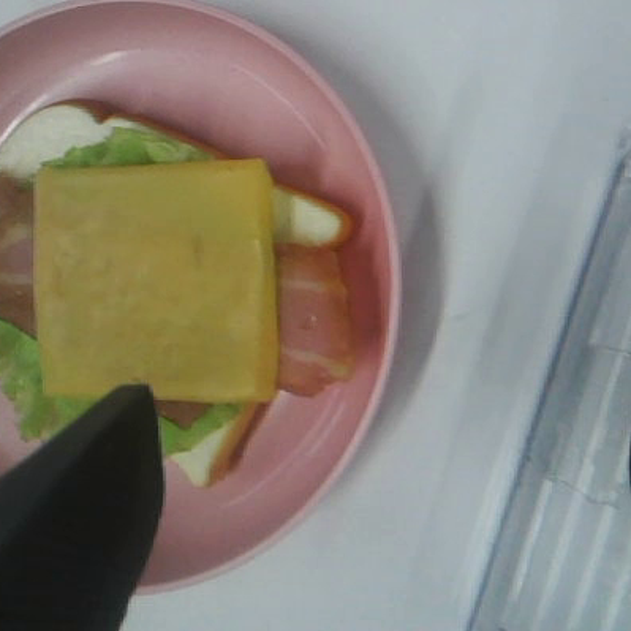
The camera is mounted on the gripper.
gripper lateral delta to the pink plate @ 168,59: 7.5 centimetres left
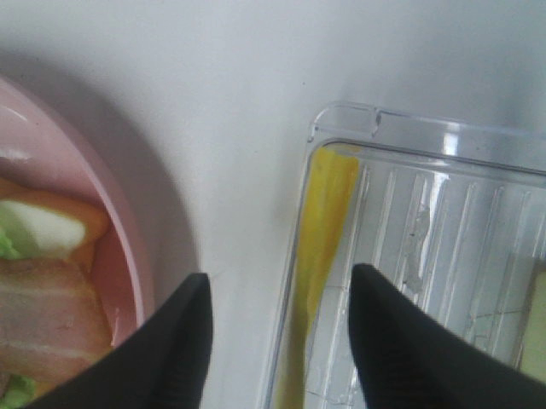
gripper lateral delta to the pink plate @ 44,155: 9.3 centimetres left
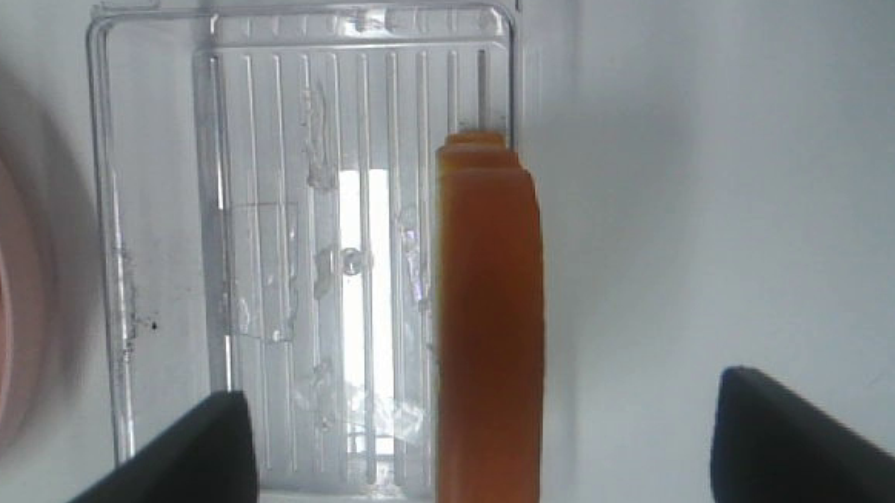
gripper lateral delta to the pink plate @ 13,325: 15.7 centimetres left
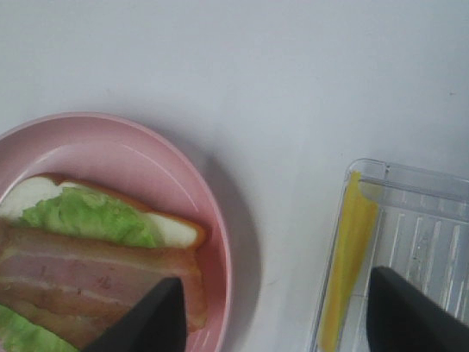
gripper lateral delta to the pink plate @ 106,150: 10.3 centimetres left
